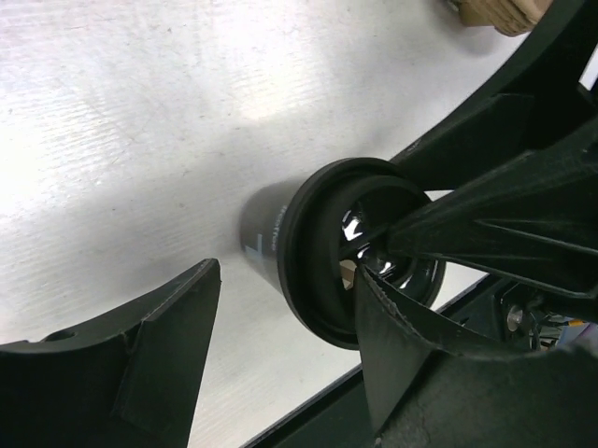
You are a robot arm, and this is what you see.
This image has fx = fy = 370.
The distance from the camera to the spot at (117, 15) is 192 mm.
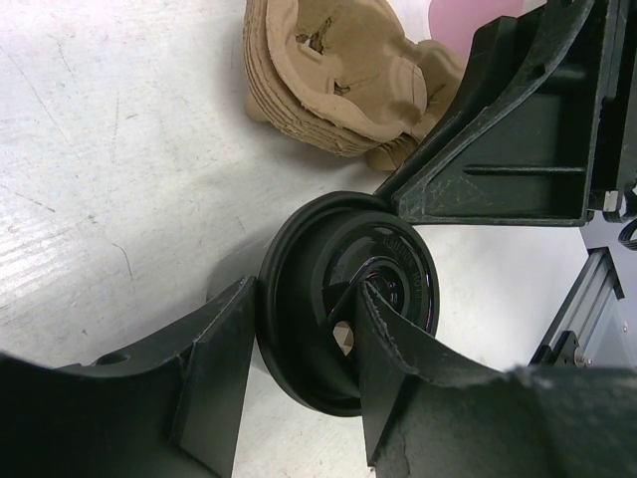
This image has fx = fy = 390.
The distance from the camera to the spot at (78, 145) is 189 mm.
